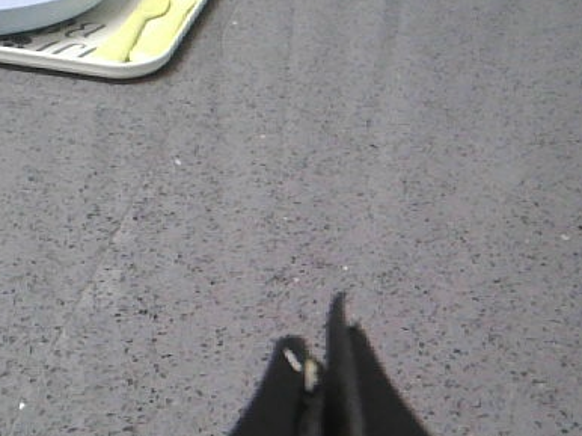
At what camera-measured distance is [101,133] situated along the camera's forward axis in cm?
43.3

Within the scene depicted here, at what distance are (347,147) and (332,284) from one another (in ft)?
0.401

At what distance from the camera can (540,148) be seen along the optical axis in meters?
0.457

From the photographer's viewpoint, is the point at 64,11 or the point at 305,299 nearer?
the point at 305,299

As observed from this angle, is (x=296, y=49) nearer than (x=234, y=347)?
No

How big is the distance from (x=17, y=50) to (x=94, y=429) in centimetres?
29.1

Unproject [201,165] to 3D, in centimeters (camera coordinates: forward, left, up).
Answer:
(41.6, 5.0, 3.0)

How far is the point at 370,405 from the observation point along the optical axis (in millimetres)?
91

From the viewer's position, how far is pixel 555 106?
0.504 metres

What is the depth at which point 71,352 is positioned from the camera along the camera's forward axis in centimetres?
30.5

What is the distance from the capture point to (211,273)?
13.65 inches

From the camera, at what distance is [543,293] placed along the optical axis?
351 mm

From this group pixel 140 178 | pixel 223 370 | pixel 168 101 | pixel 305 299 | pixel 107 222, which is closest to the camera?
pixel 223 370

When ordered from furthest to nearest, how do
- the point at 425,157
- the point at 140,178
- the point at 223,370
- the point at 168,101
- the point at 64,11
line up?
the point at 64,11, the point at 168,101, the point at 425,157, the point at 140,178, the point at 223,370

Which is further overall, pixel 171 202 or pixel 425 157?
pixel 425 157

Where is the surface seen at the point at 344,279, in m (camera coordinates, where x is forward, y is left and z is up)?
(0.349, -0.025, -0.029)

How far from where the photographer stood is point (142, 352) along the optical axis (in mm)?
307

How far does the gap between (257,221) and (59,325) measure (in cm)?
11.0

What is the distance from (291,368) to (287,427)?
0.016 m

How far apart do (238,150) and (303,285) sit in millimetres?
117

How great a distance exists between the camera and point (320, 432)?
93mm

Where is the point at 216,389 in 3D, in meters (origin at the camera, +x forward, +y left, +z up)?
(0.294, 0.029, -0.067)

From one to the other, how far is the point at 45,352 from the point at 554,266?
23.9 centimetres
